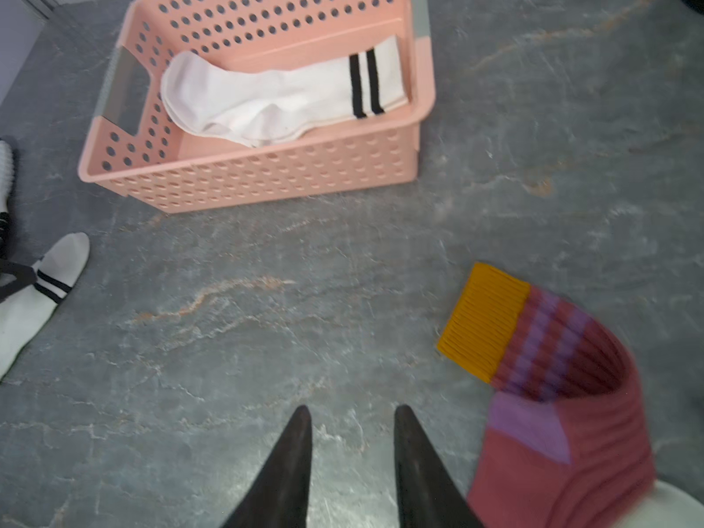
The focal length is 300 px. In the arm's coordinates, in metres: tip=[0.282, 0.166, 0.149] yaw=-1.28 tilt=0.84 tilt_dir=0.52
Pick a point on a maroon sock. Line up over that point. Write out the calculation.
Maroon sock: pixel (566, 412)
Spot straight below the gripper: (396, 394)
Gap right in the image ≈ 0.097 m
Gap up in the image ≈ -0.004 m
Image right, in the arm's axes = (cos(yaw), sin(yaw)) = (cos(-1.28), sin(-1.28)) = (0.287, -0.958)
Image up, in the arm's axes = (-sin(yaw), cos(yaw)) = (0.958, 0.287)
Move = gap right × image right + gap up × image up = 0.097 × (0.287, -0.958) + (-0.004) × (0.958, 0.287) = (0.024, -0.094) m
Goal = tip + move = (0.282, 0.166) + (0.024, -0.094) = (0.306, 0.072) m
Length of the move = √(0.024² + (-0.094)²) = 0.097 m
Lined up before moving (within 0.02 m)? 0.097 ≥ 0.02, so no
